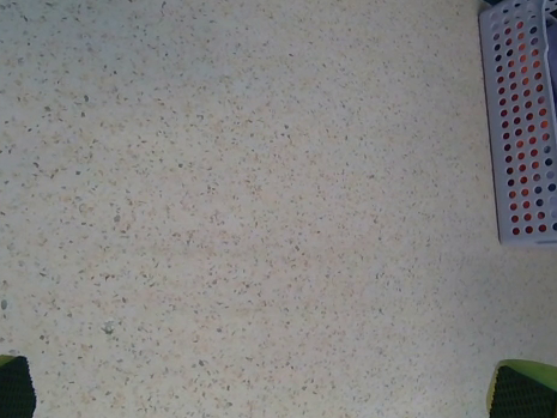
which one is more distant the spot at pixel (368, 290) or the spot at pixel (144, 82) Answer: The spot at pixel (368, 290).
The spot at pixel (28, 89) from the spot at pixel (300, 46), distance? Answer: Around 243 mm.
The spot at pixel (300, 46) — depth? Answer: Around 432 mm.
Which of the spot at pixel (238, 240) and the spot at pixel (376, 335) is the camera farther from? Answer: The spot at pixel (376, 335).
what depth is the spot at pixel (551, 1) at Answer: Around 616 mm.
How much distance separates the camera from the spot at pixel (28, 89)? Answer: Around 285 mm.
